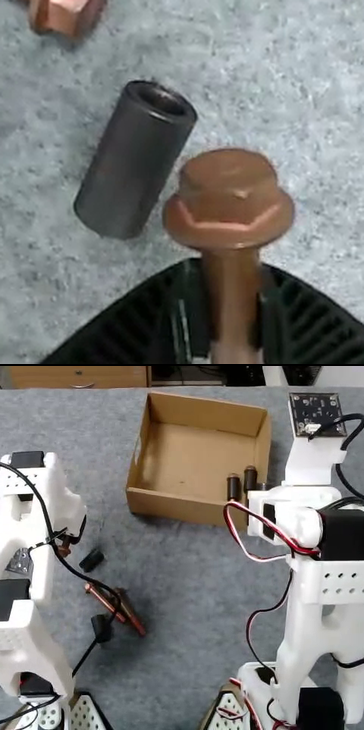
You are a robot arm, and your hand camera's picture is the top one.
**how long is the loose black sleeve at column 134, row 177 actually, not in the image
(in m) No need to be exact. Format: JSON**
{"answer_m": 0.04}

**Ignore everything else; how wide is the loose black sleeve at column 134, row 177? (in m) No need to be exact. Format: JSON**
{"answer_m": 0.02}

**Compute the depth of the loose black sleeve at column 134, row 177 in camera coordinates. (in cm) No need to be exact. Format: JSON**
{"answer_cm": 16}

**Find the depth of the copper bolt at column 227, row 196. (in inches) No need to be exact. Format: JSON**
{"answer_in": 4}

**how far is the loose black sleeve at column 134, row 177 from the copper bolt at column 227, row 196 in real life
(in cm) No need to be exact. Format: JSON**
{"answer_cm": 5}

